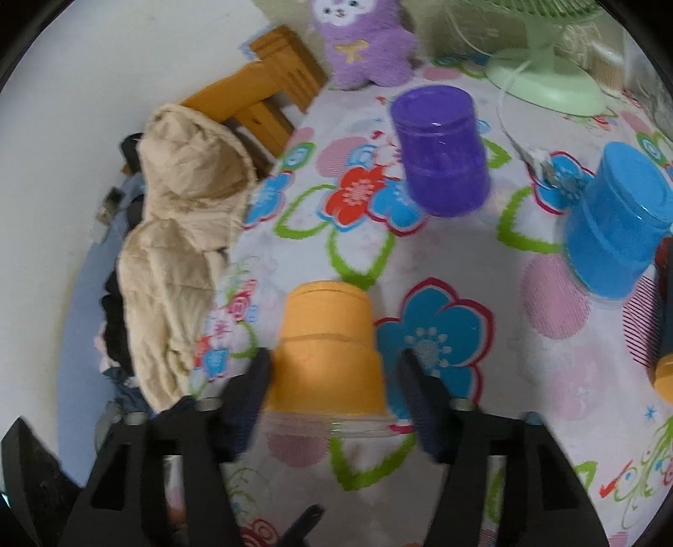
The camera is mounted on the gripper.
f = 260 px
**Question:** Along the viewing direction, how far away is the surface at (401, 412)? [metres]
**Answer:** 0.141 metres or so.

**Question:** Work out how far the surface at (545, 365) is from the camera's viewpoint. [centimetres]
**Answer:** Looks like 10.8 centimetres.

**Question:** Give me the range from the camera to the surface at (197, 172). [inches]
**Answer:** Roughly 17.2 inches from the viewpoint.

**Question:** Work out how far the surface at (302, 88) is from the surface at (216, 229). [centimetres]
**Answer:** The distance is about 31.6 centimetres.

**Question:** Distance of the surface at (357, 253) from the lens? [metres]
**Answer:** Approximately 0.197 metres.

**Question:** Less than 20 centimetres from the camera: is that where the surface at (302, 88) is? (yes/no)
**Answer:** No

